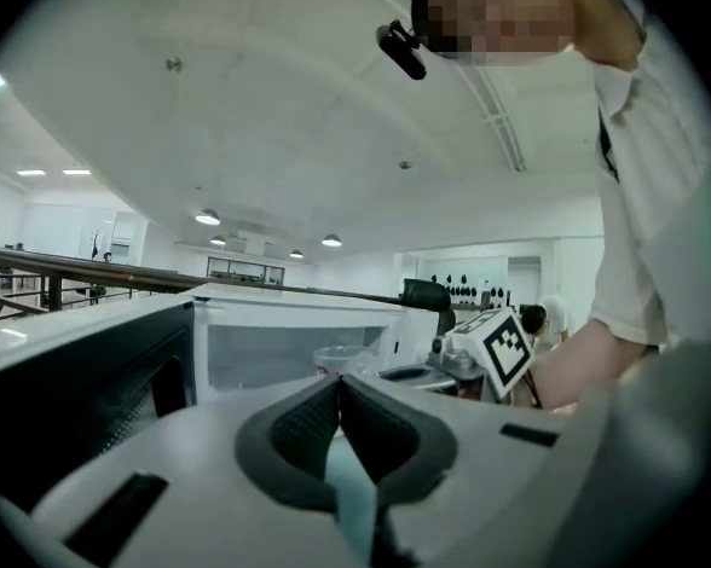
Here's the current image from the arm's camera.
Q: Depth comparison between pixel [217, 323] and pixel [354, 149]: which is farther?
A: pixel [354, 149]
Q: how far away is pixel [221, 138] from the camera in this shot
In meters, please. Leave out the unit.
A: 2.19
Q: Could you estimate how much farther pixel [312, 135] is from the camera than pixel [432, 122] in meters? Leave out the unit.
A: 0.51
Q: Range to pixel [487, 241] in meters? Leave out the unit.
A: 2.77
